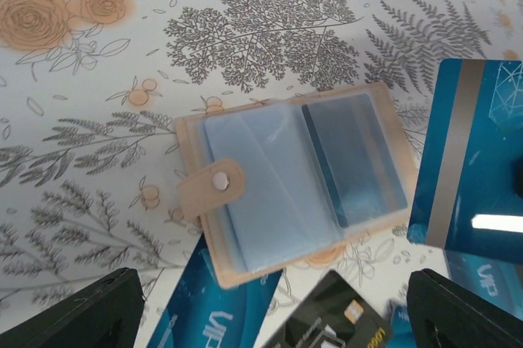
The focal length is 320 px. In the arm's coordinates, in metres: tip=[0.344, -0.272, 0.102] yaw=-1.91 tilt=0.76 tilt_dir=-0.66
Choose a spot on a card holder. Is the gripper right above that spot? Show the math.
Card holder: at (317, 148)
Where the gripper would land: (232, 275)
Offset right in the picture ≈ 0.052 m
Offset up in the picture ≈ 0.078 m
Picture right, in the arm's axes = (cos(yaw), sin(yaw)) = (cos(-1.91), sin(-1.91)) = (-0.333, -0.943)
Picture up, in the arm's axes = (-sin(yaw), cos(yaw)) = (0.943, -0.333)
Move = offset right × picture right + offset up × picture up = 0.052 × (-0.333, -0.943) + 0.078 × (0.943, -0.333) = (0.056, -0.075) m
Target = tip + move = (0.344, -0.272) + (0.056, -0.075) = (0.400, -0.347) m
Distance to move = √(0.056² + (-0.075)²) = 0.094 m
Lined up (within 0.02 m)? 0.094 ≥ 0.02, so no
